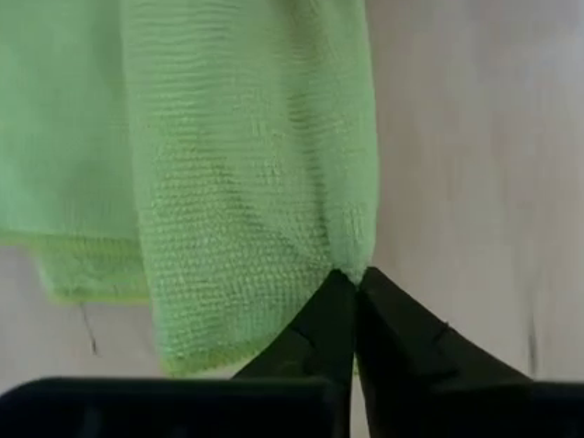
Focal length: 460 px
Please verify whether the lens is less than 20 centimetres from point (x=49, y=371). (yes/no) yes
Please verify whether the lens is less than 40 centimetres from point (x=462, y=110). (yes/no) yes
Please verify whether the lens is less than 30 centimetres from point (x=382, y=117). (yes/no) yes
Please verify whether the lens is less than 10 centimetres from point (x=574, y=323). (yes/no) no
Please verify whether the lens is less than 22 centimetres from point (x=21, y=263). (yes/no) yes
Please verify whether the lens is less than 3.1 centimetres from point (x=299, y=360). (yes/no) no
